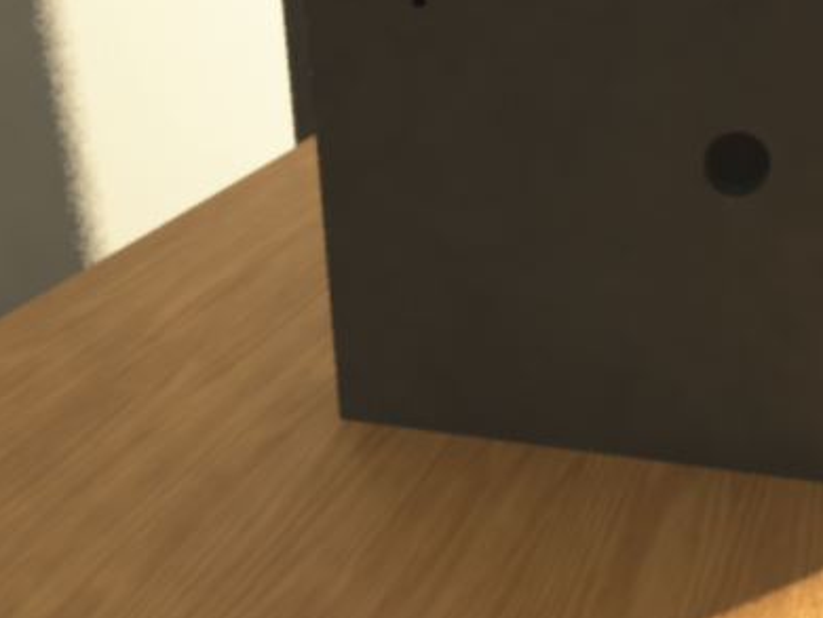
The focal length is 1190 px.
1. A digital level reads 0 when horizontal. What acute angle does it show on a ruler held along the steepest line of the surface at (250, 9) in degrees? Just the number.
90
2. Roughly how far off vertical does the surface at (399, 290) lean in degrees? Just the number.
0
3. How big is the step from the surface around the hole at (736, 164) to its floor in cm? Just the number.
1.1
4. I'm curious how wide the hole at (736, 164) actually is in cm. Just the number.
1.8
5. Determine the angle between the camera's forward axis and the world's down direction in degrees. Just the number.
66
